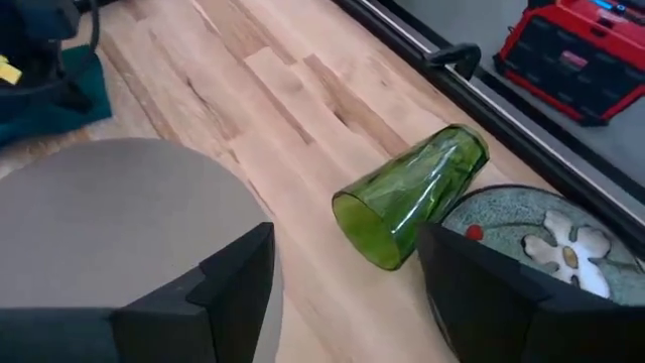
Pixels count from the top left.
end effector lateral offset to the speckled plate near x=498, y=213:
180 mm to the right.
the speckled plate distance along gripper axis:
222 mm.
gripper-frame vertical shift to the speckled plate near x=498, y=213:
99 mm down.
